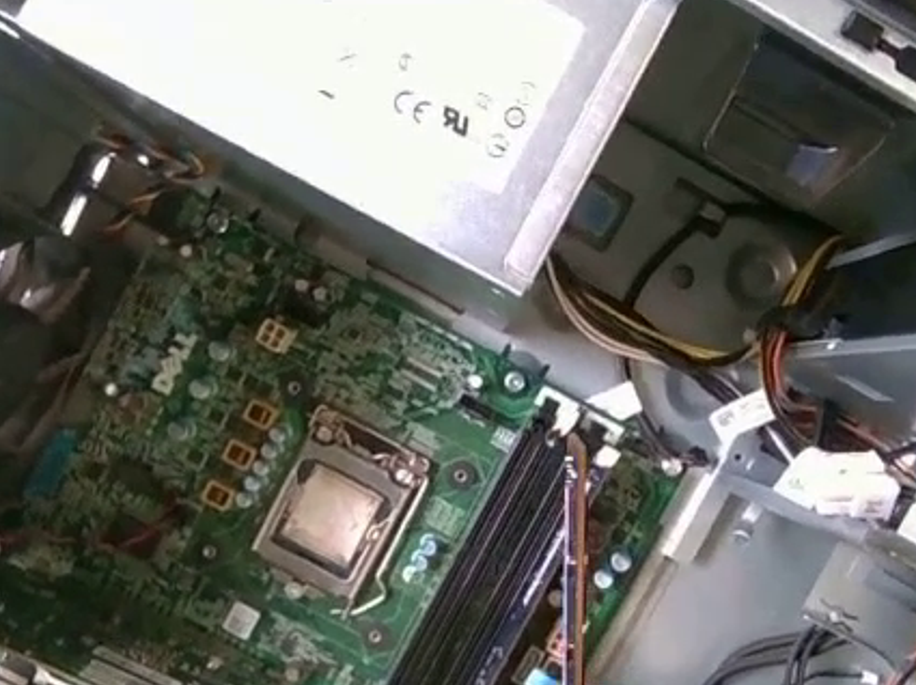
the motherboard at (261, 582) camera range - 34.7 cm.
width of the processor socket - 4.9 cm.
